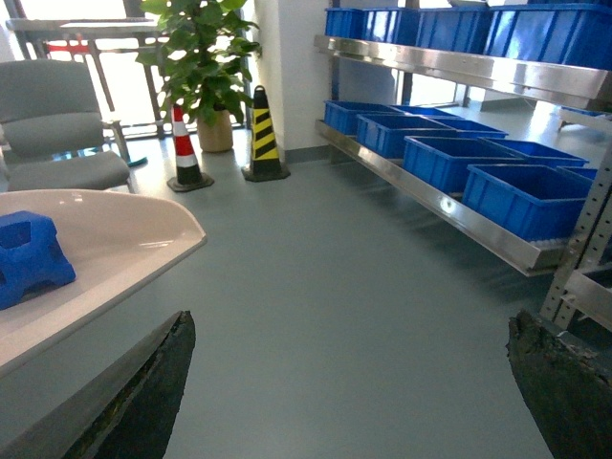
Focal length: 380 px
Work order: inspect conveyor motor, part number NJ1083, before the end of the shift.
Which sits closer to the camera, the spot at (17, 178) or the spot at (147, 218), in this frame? the spot at (147, 218)
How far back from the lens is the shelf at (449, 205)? 1.61 m
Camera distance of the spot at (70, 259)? 0.29 m
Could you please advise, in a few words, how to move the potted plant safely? Lift it by the pot, keeping it upright.
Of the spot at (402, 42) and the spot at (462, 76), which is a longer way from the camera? the spot at (402, 42)
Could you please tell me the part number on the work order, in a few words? Part number NJ1083
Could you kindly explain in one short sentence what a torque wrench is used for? A torque wrench is used to tighten bolts to a set torque.
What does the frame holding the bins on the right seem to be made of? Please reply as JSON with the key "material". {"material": "metal"}
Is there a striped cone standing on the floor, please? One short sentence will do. Yes, there is a striped cone on the floor.
